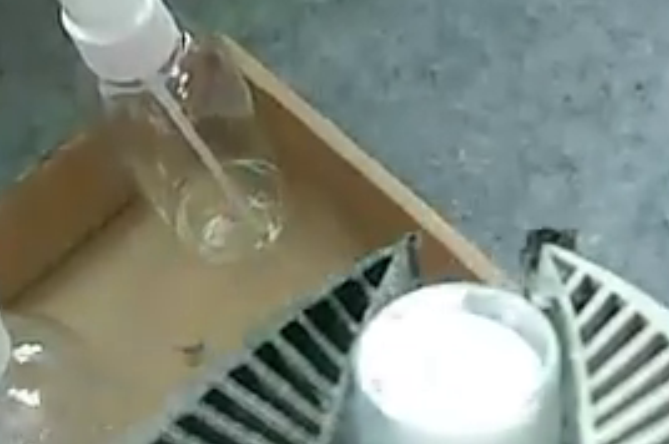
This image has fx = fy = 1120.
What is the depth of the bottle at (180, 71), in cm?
29.5
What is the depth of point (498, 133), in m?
0.37
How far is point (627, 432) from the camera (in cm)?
9.8
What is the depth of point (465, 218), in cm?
35.1
